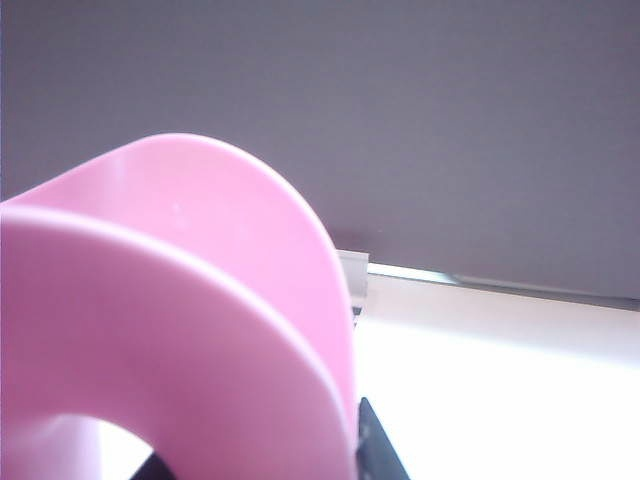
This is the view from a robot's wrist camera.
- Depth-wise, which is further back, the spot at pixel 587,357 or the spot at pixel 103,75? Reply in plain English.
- The spot at pixel 103,75 is more distant.
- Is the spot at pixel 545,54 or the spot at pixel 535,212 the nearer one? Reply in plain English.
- The spot at pixel 545,54 is closer to the camera.
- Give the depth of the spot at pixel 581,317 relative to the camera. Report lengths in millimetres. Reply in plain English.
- Approximately 530 millimetres.
